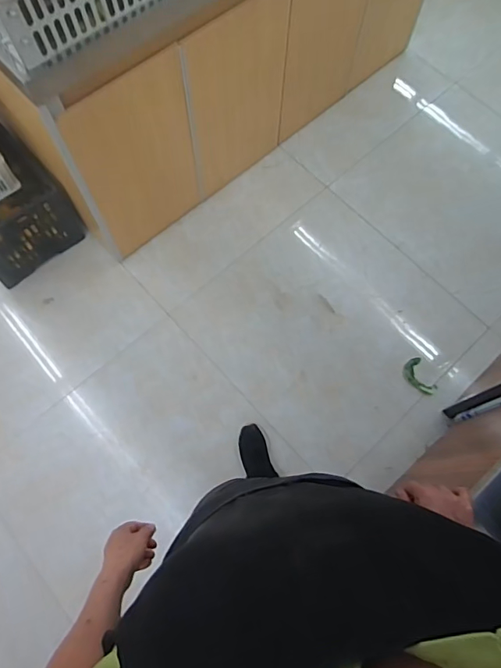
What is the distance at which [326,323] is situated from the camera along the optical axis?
1595 mm

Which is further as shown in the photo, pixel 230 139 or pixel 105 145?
pixel 230 139

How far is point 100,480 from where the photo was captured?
4.644ft

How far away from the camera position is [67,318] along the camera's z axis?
162.0 cm

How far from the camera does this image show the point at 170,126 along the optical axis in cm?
138.2

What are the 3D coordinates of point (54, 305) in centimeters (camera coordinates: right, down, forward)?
(-69.1, -10.0, 163.2)

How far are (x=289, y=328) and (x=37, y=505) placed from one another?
953 mm

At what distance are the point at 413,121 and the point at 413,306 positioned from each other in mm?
704

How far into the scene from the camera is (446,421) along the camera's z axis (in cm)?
146.7

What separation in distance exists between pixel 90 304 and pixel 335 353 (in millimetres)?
867

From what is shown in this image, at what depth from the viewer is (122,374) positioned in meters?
1.537

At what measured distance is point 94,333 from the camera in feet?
5.228

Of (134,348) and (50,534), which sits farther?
(134,348)

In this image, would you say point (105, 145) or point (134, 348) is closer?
point (105, 145)

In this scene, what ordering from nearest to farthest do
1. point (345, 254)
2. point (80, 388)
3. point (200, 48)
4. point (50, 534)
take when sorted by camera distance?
1. point (200, 48)
2. point (50, 534)
3. point (80, 388)
4. point (345, 254)

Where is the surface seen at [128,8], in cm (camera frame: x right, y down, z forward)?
(-26.6, -70.8, 101.0)

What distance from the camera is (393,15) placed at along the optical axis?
5.403ft

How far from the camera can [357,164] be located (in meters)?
1.740

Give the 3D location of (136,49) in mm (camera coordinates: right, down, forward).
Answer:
(-269, -675, 1100)

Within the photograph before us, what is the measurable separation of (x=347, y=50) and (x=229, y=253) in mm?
823

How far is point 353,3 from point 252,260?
2.875 ft

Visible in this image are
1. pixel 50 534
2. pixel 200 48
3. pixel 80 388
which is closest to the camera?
pixel 200 48

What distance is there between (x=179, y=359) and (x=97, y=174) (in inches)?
24.58
